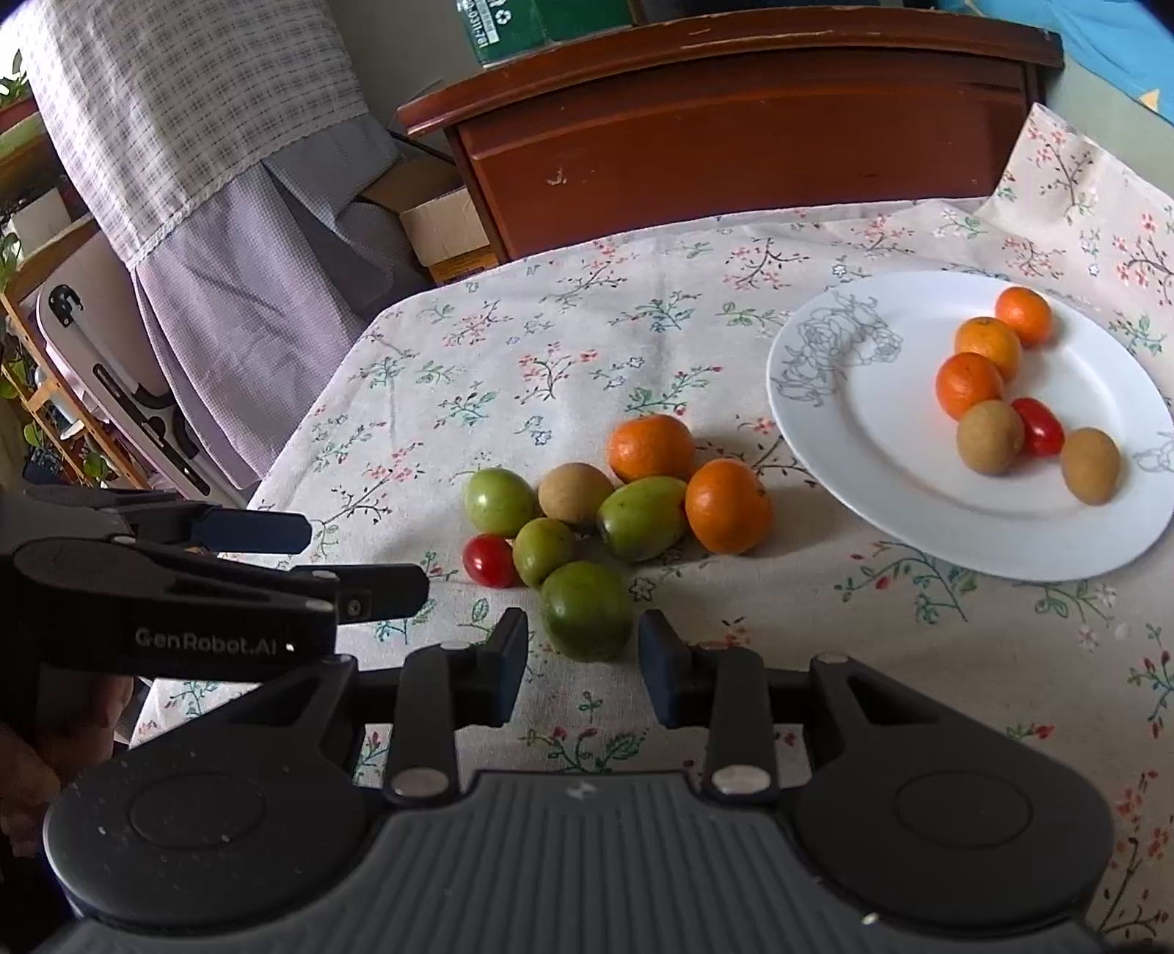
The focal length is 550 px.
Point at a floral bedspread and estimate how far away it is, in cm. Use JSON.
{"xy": [519, 365], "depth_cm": 32.3}
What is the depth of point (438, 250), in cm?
54.2
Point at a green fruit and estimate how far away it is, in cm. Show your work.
Position in the image: (585, 597)
Edges: (585, 561), (589, 661)
Span in the image = √((589 − 585)² + (661 − 561)²) = 100 px
Actual span ≈ 3.2 cm
Distance from the camera = focal length × actual span ÷ span in the image = 550 × 3.2 ÷ 100 = 17.6 cm
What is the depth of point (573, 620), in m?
0.16
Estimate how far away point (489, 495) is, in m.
0.22
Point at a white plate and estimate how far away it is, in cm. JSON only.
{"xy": [853, 362], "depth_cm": 22.8}
